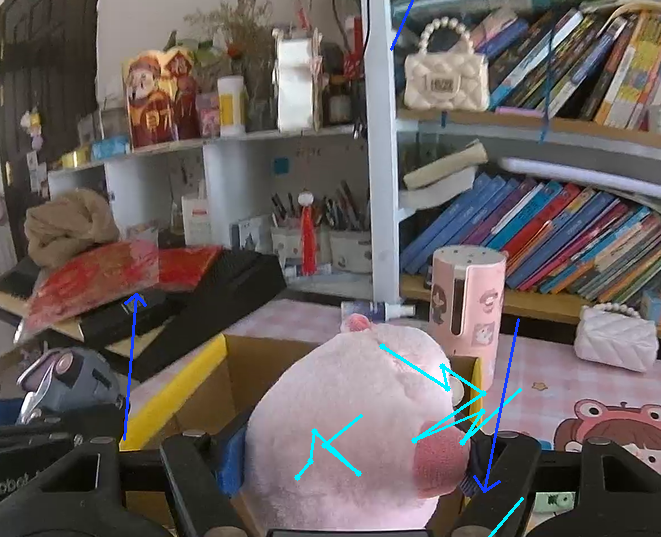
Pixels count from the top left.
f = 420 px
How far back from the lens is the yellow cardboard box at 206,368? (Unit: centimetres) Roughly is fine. 35 cm.
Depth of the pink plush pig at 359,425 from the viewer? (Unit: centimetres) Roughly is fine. 10 cm.
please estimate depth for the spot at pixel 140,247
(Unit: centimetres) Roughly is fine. 89 cm.
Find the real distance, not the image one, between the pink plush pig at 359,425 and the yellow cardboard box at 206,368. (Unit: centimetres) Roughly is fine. 29 cm.
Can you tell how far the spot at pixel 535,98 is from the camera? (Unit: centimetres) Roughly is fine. 55 cm.
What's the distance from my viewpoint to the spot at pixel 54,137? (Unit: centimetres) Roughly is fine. 150 cm.
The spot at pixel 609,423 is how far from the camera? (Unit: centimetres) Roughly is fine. 37 cm.
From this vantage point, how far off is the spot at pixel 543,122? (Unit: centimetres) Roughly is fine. 51 cm.
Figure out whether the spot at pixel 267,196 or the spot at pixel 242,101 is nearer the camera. The spot at pixel 242,101.
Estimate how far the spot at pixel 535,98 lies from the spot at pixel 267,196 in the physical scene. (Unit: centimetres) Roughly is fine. 67 cm.
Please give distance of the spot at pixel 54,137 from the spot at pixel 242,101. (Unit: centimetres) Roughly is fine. 127 cm.
